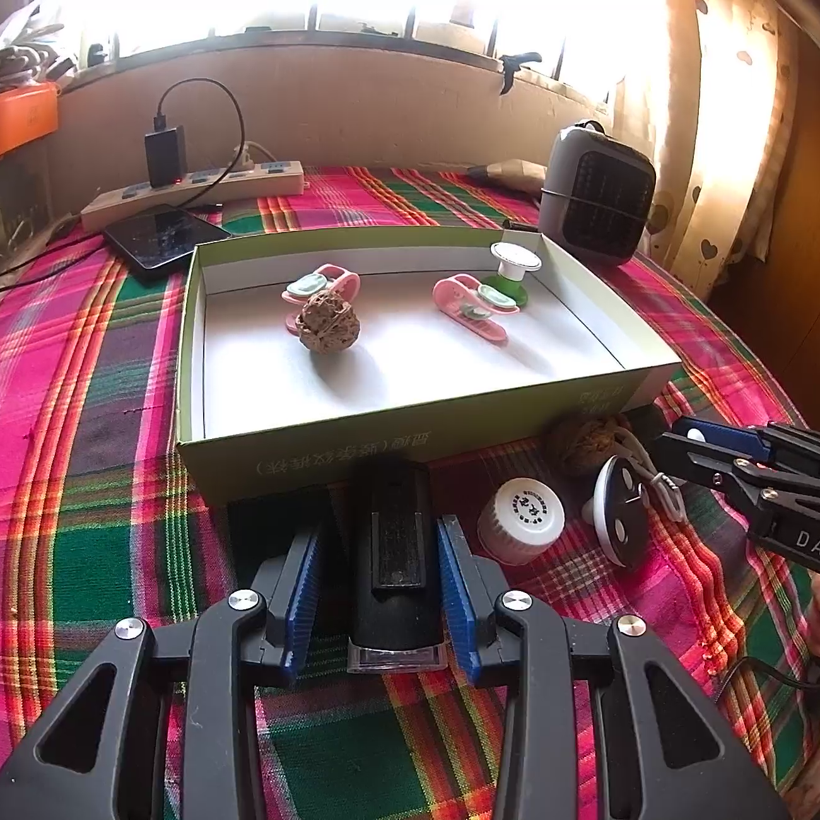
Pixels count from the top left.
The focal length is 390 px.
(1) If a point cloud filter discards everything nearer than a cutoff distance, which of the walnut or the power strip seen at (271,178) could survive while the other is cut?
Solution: the power strip
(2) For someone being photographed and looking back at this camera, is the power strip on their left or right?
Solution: right
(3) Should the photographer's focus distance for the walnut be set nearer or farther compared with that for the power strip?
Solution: nearer
